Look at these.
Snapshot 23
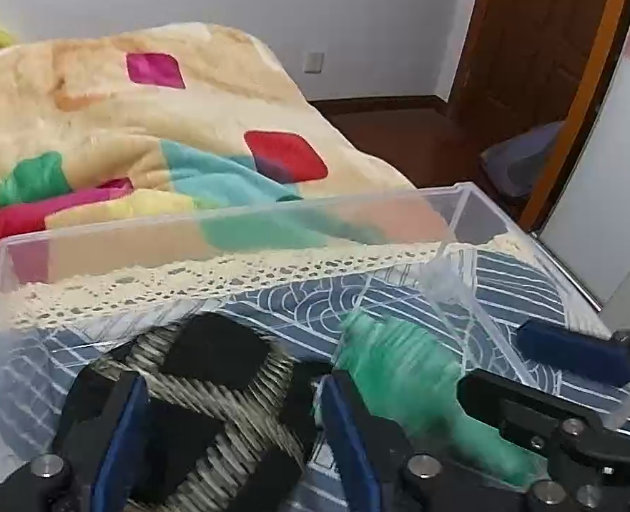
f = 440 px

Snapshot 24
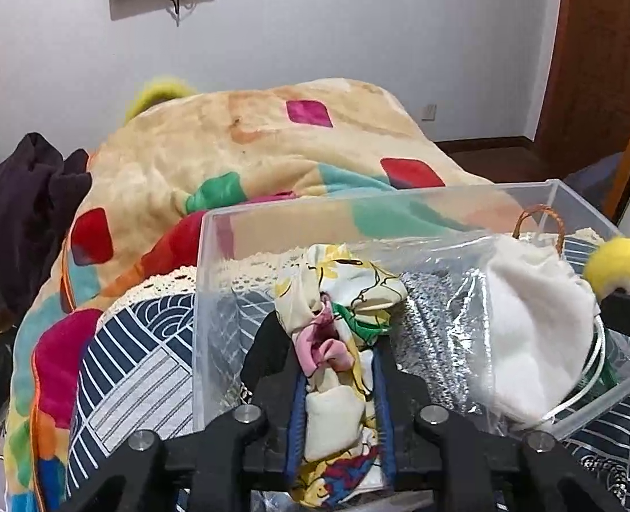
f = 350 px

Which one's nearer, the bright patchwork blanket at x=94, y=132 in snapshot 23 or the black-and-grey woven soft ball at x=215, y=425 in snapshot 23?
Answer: The black-and-grey woven soft ball.
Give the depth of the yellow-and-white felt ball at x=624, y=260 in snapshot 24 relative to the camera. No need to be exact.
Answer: 118 mm.
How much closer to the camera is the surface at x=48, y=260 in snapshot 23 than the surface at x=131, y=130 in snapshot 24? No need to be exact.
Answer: 446 mm.
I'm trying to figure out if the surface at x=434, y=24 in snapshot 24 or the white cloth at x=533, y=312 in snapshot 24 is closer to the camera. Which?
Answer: The white cloth at x=533, y=312 in snapshot 24.
